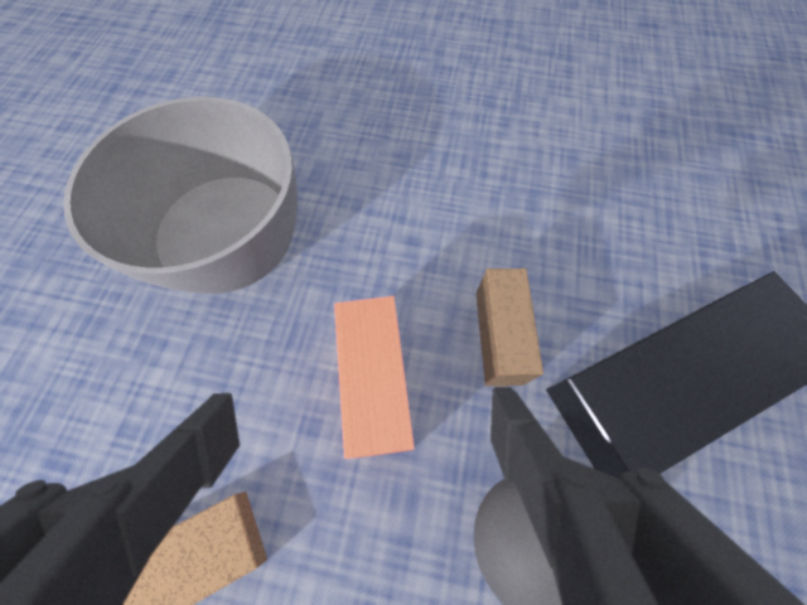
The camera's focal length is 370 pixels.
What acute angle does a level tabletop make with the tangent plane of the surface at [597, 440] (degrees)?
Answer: 90
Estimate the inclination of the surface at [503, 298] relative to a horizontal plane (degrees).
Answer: 0
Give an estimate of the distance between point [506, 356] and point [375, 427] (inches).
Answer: 3.0
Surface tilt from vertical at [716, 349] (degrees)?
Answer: 90
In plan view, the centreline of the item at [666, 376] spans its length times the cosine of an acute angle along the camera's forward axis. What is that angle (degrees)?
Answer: 64
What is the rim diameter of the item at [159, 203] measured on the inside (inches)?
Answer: 4.6
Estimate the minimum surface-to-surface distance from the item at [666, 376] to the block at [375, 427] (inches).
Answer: 3.2
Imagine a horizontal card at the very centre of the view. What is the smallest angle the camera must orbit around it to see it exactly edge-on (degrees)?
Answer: 68
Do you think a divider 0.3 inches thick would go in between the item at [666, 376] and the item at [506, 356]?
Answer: Yes.
